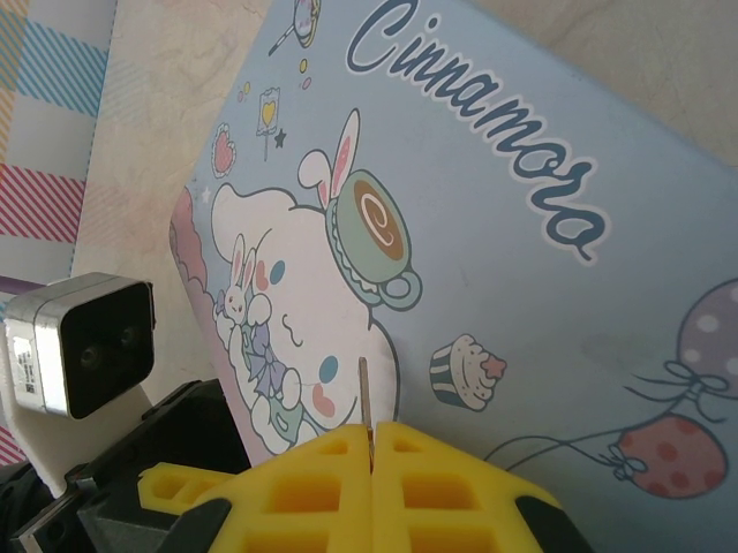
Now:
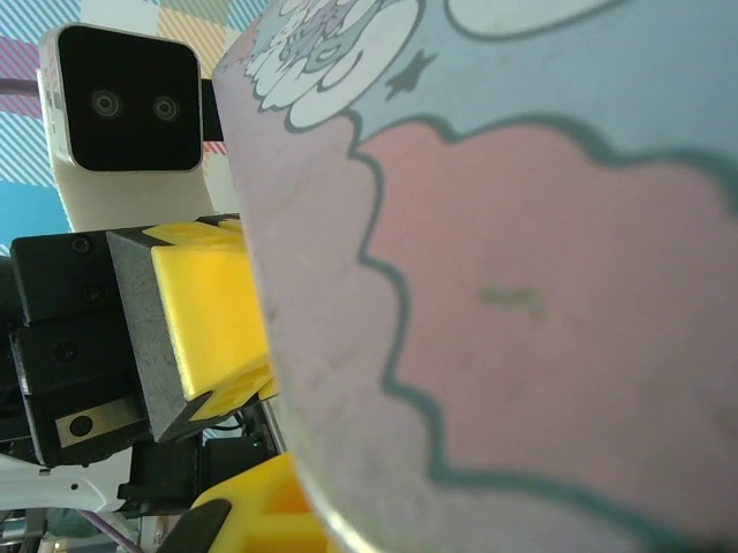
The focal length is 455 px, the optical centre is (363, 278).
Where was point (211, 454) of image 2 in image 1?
out of view
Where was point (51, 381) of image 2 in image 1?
out of view
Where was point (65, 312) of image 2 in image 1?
out of view
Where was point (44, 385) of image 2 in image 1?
out of view
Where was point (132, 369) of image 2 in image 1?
out of view
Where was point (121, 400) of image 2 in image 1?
out of view
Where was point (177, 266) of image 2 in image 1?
out of view
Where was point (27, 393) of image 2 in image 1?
out of view
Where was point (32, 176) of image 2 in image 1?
out of view
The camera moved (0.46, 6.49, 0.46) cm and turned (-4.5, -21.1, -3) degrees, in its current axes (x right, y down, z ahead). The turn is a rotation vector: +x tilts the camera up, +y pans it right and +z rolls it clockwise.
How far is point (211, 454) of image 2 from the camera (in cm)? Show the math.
In image 1: out of view, so can't triangulate
Depth by eye ≈ 47.4 cm
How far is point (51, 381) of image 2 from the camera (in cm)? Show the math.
In image 1: out of view, so can't triangulate
Depth by eye ≈ 12.8 cm
